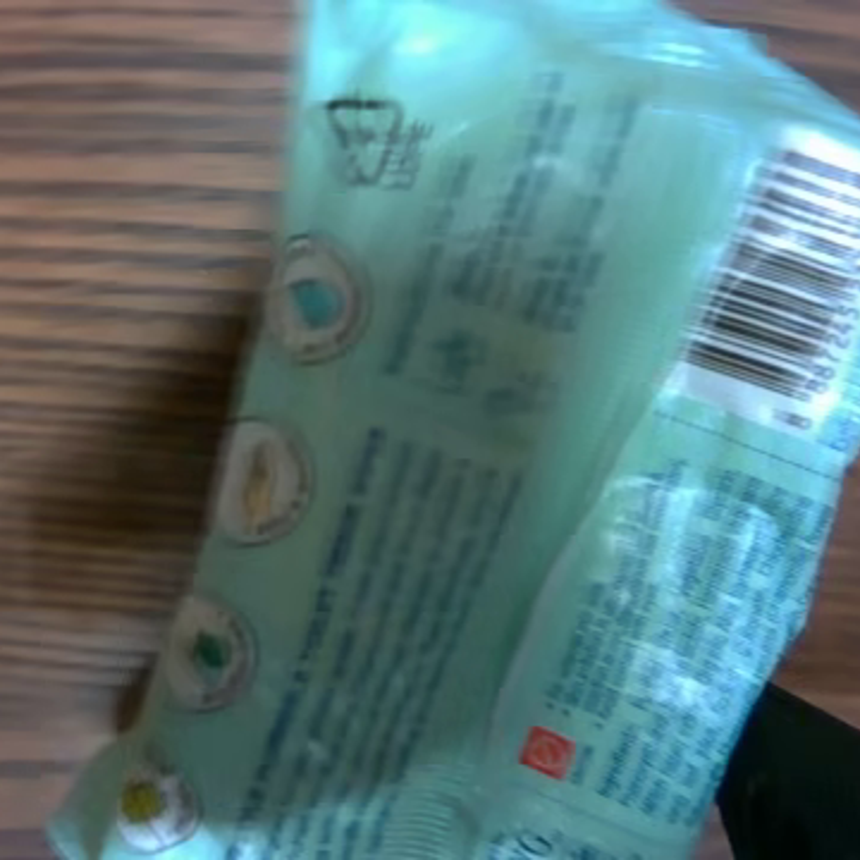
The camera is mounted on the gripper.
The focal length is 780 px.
Input: If x-coordinates increased from the right edge toward the left edge, would the packet @ (629, 278) have a lower x-coordinate than the barcode?
Output: no
Input: If a hook dragged the barcode horizontally until it reached the nearer side edge of the picture, would it move right or left?
Output: right
Input: The packet @ (629, 278) should sit in the middle of the final image. Trimming is not allowed, only adding canvas: which side, left or right?
Output: right
